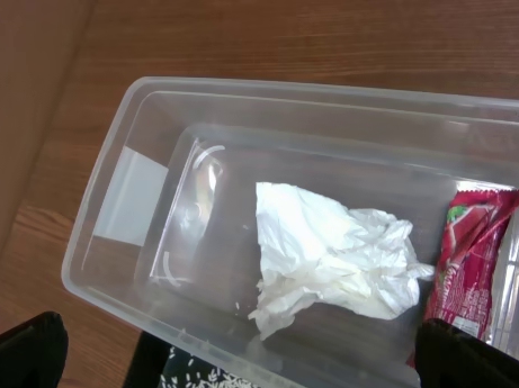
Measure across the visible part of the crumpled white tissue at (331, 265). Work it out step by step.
Real span ≈ 12.3 cm
Opposite edges: (260, 261), (432, 271)
Span in the image = √((432 - 260)² + (271 - 261)²) = 172 px
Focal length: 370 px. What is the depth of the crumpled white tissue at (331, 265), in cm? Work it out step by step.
Distance from the camera = focal length × real span / span in the image = 370 × 12.3 / 172 = 26.5 cm
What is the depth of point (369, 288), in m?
0.263
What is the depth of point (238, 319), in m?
0.327
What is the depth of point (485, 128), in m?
0.210
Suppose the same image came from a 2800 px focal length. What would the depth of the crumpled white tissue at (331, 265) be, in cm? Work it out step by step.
Distance from the camera = focal length × real span / span in the image = 2800 × 12.3 / 172 = 200.2 cm
